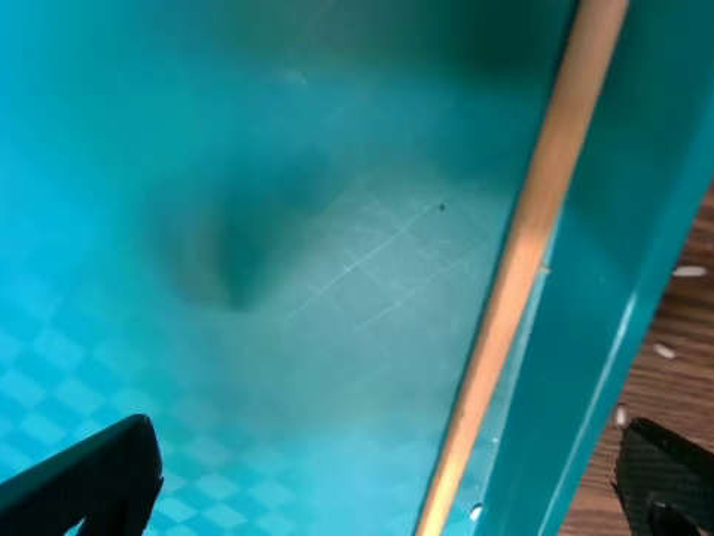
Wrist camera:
Q1. depth of the chopstick at (525,253)
A rough figure will do.
A1. 94mm.

Q2. Could you work out the distance between the point at (409,381) and the chopstick at (525,253)? A rough figure will do.
A2. 45mm.

Q3. the depth at the point at (671,474)? A rough figure will do.
A3. 75mm.

Q4. Camera distance of the point at (269,334)? A rough figure will do.
A4. 119mm.

Q5. Depth order question: does the point at (629,128) come after the point at (406,325) going away from the camera? Write 1 for yes and 0 for no.
A5. 0

Q6. does the point at (195,66) exceed 120mm in distance from the camera
Write 1 for yes and 0 for no.
A6. 0

Q7. How far is the point at (298,139) from where the picture was taken? A rough figure will do.
A7. 92mm.

Q8. Checking: how far is the point at (409,381) from my camera right now? A rough figure will do.
A8. 119mm.

